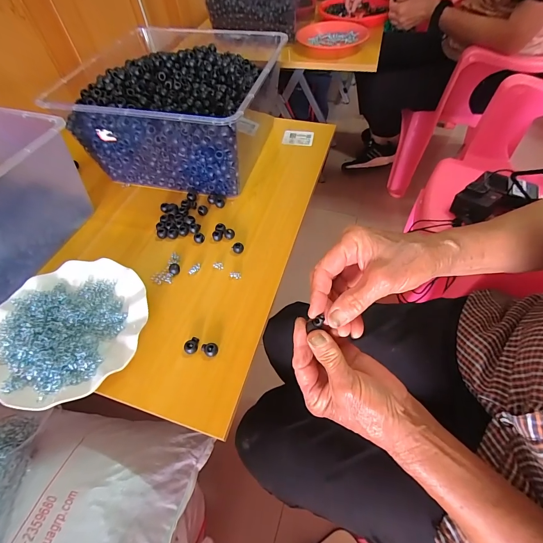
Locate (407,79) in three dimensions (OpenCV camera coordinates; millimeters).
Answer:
(427, -601, 941)

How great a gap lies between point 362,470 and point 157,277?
344mm

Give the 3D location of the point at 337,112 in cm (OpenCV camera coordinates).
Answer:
(36.0, -86.3, 163.1)

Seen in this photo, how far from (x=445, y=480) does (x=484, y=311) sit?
0.235 metres

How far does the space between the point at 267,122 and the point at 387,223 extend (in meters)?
0.677

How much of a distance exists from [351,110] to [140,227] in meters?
1.566

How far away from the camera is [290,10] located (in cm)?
78.7

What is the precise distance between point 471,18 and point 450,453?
999mm

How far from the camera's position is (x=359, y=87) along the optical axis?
96.4 centimetres

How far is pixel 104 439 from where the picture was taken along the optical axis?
0.405 meters

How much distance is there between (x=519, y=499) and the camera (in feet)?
0.848

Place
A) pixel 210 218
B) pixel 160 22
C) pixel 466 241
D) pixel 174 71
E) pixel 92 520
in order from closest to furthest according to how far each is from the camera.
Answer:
pixel 466 241
pixel 92 520
pixel 210 218
pixel 174 71
pixel 160 22

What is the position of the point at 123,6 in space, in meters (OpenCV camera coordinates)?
(-0.366, -0.653, 0.741)

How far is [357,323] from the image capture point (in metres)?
0.281

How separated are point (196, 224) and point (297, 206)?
0.163m

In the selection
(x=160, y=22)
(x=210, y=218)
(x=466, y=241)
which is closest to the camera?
(x=466, y=241)

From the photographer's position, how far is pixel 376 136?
115.6cm

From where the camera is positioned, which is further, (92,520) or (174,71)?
(174,71)

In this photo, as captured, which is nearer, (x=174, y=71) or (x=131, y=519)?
(x=131, y=519)

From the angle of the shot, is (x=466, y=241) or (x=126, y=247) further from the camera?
(x=126, y=247)

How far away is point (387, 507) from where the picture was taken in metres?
0.322

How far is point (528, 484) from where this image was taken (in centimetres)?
29.1

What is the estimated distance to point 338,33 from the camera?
849 mm
